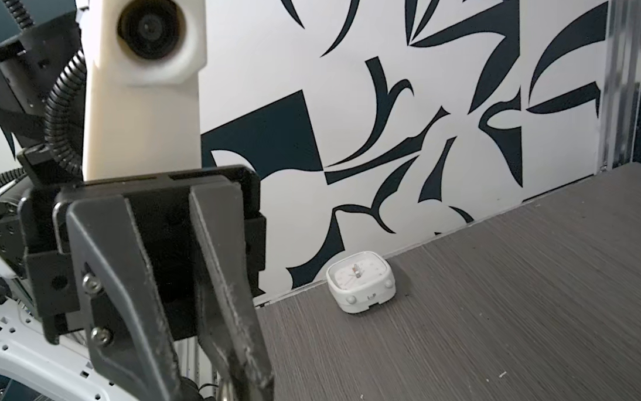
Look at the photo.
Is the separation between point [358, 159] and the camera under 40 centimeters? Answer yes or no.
No

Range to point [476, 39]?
67.3 centimeters

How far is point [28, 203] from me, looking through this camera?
12.7 centimeters

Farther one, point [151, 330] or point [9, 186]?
Point [9, 186]

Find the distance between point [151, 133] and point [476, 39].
63.3 centimeters

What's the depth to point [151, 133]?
14.6 centimeters

